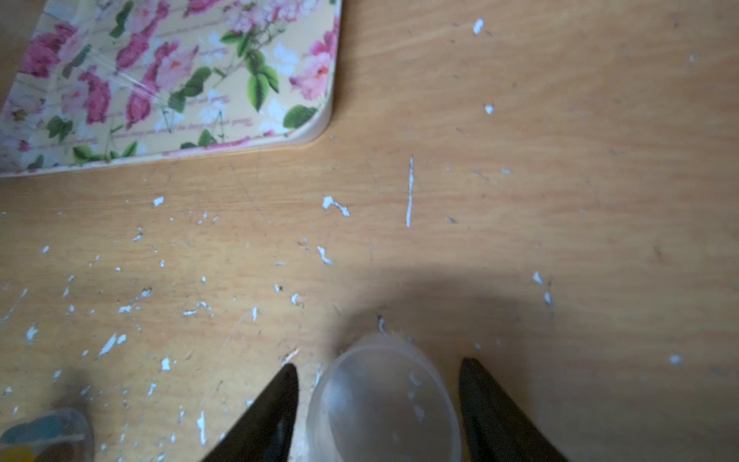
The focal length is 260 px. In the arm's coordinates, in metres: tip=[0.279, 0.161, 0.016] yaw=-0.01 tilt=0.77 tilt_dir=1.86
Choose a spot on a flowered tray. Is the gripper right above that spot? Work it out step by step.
Flowered tray: at (144, 79)
Spot straight below the gripper: (382, 370)
Error right in the picture ≈ -0.176 m
Error up in the picture ≈ 0.169 m
Picture right, in the arm's axes = (cos(yaw), sin(yaw)) = (cos(-0.01), sin(-0.01)) = (1.000, -0.010)
Picture up, in the arm's axes = (-sin(yaw), cos(yaw)) = (0.010, 1.000)
Move = error right × picture right + error up × picture up = -0.176 × (1.000, -0.010) + 0.169 × (0.010, 1.000) = (-0.174, 0.171) m
Goal = tip + move = (0.279, 0.161) + (-0.174, 0.171) = (0.105, 0.332) m
Length of the move = √((-0.174)² + 0.171²) = 0.244 m
Lined up (within 0.02 m)? 0.244 ≥ 0.02, so no
